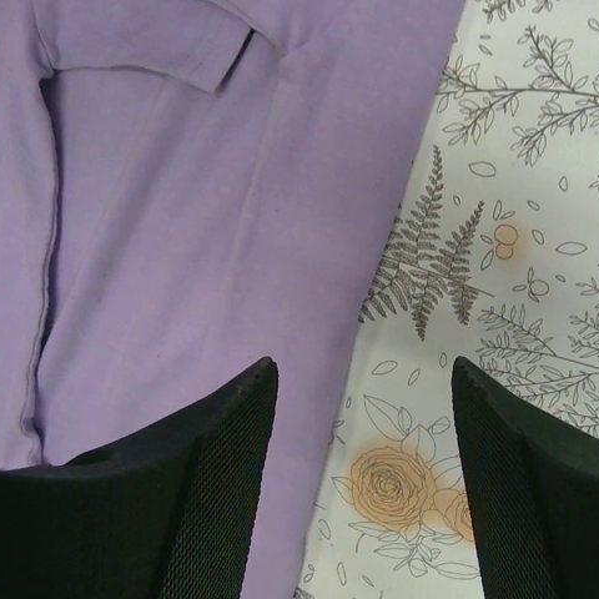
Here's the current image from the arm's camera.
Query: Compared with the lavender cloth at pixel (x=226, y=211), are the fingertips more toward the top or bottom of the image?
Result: Bottom
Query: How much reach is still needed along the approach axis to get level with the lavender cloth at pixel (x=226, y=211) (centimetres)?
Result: 9.4 centimetres
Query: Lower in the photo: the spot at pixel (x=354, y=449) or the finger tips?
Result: The spot at pixel (x=354, y=449)
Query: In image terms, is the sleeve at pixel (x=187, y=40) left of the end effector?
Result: Yes
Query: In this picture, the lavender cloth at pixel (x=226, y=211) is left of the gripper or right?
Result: Left
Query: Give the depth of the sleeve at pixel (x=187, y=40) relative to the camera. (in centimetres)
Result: 21.2 centimetres
